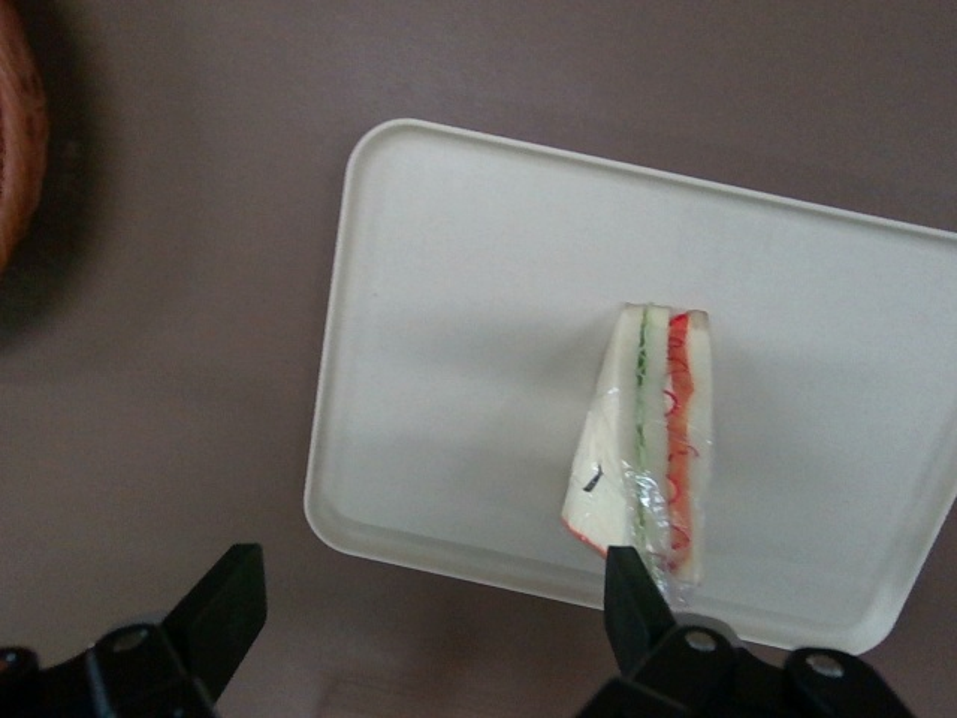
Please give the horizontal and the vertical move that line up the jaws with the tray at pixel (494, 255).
2.0 cm to the right, 8.7 cm up.
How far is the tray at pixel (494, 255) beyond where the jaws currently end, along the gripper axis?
About 17.7 cm.
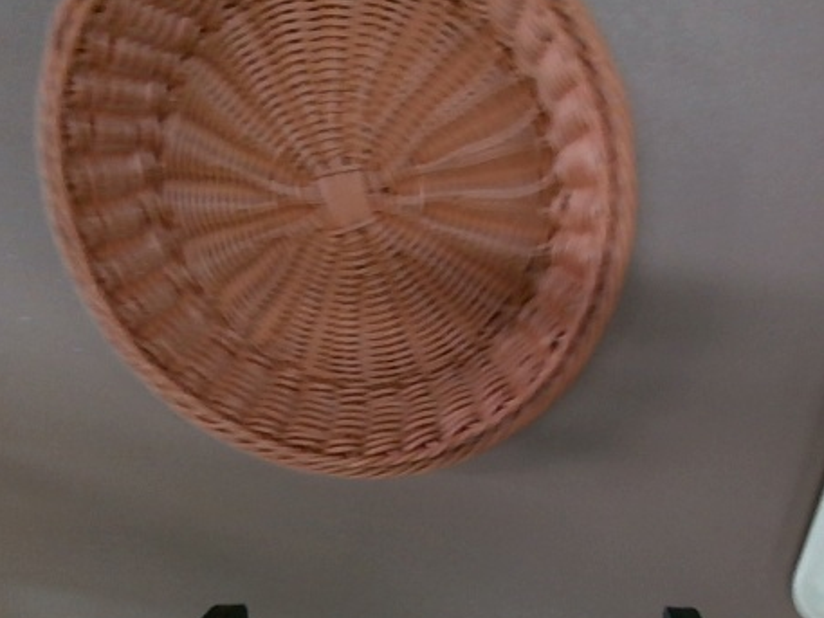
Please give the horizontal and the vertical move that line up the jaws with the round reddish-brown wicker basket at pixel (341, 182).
7.8 cm to the left, 12.7 cm up.
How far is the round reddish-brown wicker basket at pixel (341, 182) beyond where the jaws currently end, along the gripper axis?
About 23.1 cm.
